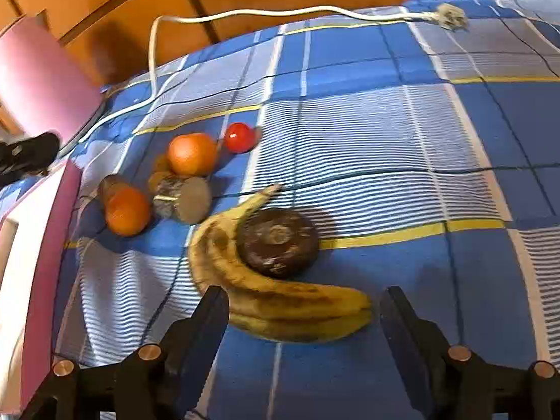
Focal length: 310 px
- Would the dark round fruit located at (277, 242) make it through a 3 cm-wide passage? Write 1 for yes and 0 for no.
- 0
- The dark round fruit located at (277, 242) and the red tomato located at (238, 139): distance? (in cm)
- Roughly 11.5 cm
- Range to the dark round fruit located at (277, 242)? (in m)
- Roughly 0.166 m
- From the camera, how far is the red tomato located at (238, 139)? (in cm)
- Roughly 24.4 cm
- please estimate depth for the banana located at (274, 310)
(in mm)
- Roughly 138 mm
